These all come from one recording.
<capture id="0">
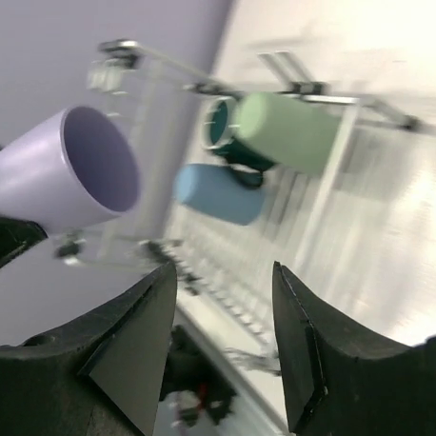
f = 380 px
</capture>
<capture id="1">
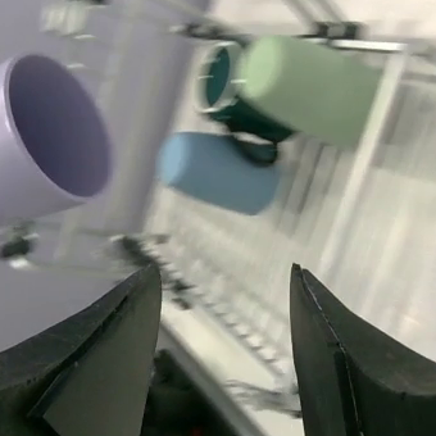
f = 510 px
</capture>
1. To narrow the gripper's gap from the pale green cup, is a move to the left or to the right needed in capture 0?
right
